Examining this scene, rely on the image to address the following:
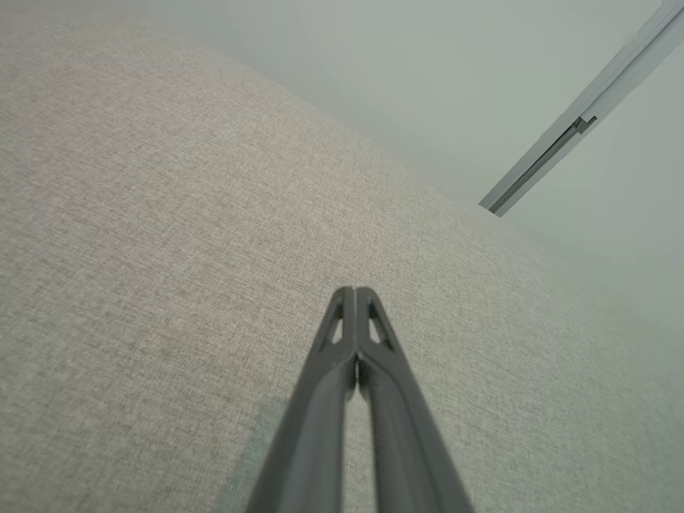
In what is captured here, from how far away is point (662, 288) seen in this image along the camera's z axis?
77.1 cm

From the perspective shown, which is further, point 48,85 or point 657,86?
point 657,86

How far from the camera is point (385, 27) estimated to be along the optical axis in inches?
22.59

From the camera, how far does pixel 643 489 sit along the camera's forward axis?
0.204 m

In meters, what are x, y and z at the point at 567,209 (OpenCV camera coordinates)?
(0.475, -0.100, 0.712)

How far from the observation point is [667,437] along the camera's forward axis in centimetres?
25.4

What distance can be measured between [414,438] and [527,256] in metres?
0.360

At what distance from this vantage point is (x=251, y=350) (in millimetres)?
155

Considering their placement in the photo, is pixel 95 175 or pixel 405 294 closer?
pixel 95 175

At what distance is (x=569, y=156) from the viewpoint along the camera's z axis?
0.651 meters

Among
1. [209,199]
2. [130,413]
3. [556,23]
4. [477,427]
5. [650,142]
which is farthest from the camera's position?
[650,142]

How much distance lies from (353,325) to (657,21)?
28.80 inches

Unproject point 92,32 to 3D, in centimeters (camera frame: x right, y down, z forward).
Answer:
(-19.6, -17.7, 28.4)

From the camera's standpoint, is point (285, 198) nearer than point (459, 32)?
Yes

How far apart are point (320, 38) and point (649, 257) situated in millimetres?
824

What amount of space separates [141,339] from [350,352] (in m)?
0.101

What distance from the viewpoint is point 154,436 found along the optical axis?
0.122m

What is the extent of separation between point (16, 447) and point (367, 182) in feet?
0.864

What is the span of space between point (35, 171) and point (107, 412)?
0.123m

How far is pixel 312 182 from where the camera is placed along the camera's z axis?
26.2cm

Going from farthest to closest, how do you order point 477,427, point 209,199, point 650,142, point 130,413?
point 650,142 → point 209,199 → point 477,427 → point 130,413

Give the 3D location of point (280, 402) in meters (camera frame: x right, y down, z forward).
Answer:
(-0.026, 0.061, 0.146)

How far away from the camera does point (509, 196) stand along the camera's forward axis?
72.5cm
